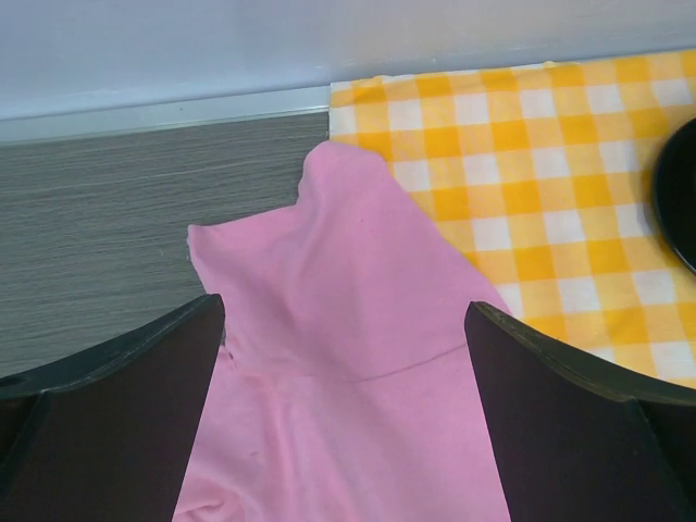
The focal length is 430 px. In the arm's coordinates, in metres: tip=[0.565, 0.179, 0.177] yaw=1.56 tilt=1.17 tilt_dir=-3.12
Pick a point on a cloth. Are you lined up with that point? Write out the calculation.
Cloth: pixel (344, 413)
Spot straight below the gripper: (359, 349)
Offset right in the image ~ -0.011 m
Offset up in the image ~ -0.041 m
Image right, in the arm's axes = (cos(yaw), sin(yaw)) = (cos(1.56), sin(1.56)) = (0.011, 1.000)
Image up, in the arm's axes = (-sin(yaw), cos(yaw)) = (-1.000, 0.011)
Move = offset right * image right + offset up * image up = -0.011 * (0.011, 1.000) + (-0.041) * (-1.000, 0.011) = (0.041, -0.011) m
New position = tip + move = (0.565, 0.179) + (0.041, -0.011) = (0.606, 0.168) m
Length of the move = sqrt(0.041**2 + (-0.011)**2) = 0.042 m
Lined up (within 0.02 m)? 0.042 >= 0.02, so no
